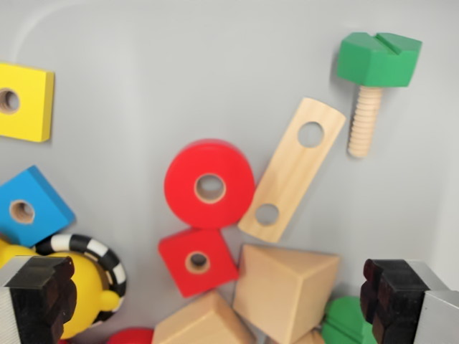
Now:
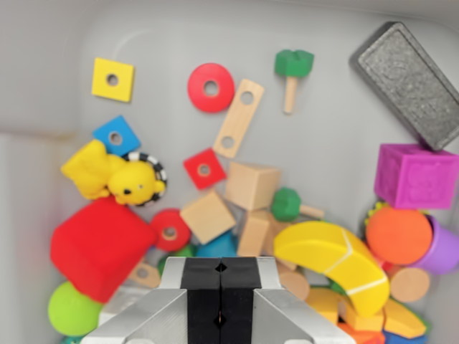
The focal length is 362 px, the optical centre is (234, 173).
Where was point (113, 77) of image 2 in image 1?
[13, 96]
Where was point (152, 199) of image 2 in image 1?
[98, 320]
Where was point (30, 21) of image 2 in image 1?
out of view
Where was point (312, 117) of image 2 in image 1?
[403, 162]
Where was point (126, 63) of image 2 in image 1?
[36, 68]
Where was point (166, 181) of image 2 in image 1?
[123, 286]
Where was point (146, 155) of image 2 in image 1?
[85, 238]
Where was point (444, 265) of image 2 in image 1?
out of view
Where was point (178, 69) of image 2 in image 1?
[140, 76]
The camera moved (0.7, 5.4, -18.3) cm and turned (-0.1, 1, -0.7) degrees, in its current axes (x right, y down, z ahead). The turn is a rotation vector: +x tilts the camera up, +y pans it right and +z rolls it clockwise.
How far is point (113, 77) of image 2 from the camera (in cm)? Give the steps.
Same point in image 1: (13, 96)
Lens distortion: small
Without the rotation = (13, 96) rotated by (0.1, -1, 0.7) degrees = (5, 92)
Disparity in x = 5 − 113 = -108 px
Pixels from centre = 5 − 234 = -229 px
Depth = (focal length × move right − pixels from centre × move ahead) / disparity = (362 × 0.7 − (-229) × (-18.3)) / (-108) = (253.4 − 4190.7) / (-108) = -3937.3 / (-108) = 36.5 cm
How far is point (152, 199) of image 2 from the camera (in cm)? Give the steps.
Same point in image 1: (98, 320)
Lens distortion: small
Without the rotation = (98, 320) rotated by (0.1, -1, 0.7) degrees = (89, 319)
Disparity in y = 319 − 199 = 120 px
Pixels from centre = 319 − 173 = 146 px
Depth = (focal length × move down − pixels from centre × move ahead) / disparity = (362 × 5.4 − 146 × (-18.3)) / 120 = (1954.8 − (-2671.8)) / 120 = 4626.6 / 120 = 38.6 cm
